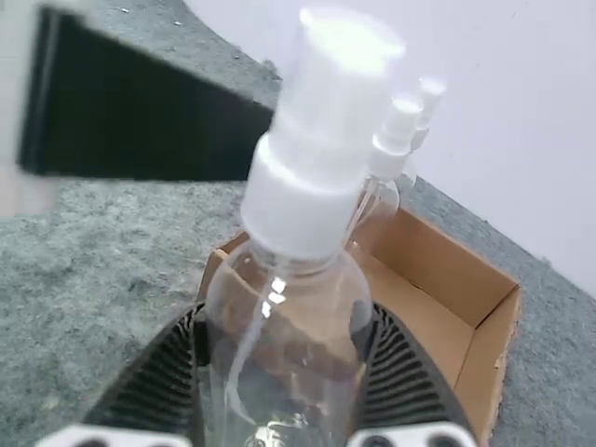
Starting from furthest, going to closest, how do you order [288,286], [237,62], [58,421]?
[237,62] > [58,421] > [288,286]

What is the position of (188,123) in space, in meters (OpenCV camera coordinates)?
(-0.034, -0.029, 0.120)

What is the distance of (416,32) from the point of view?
45.0cm

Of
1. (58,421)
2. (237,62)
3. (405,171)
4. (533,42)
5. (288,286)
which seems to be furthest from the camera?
(237,62)

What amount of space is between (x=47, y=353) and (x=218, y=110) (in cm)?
15.6

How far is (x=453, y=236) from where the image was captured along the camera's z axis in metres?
0.42

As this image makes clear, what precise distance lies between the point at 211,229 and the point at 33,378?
0.14 meters

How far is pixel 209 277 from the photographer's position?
222 millimetres

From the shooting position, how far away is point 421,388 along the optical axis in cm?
8.7

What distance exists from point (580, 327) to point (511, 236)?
0.12 meters

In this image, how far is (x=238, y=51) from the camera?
23.39 inches

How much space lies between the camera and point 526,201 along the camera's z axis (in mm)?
439

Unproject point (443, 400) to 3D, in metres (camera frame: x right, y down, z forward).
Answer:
(0.027, 0.035, 0.083)

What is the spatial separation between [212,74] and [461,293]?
1.241 ft

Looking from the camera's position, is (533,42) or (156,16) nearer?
(533,42)

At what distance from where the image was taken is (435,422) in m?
0.08

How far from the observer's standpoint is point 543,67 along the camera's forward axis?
15.45 inches

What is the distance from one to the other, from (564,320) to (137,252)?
1.193 feet

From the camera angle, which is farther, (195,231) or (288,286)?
(195,231)

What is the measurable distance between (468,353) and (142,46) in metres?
0.48

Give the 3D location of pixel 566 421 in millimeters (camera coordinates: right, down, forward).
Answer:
(178, 135, 288)

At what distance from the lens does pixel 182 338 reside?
10.7 centimetres

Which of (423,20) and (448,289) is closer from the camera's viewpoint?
(448,289)
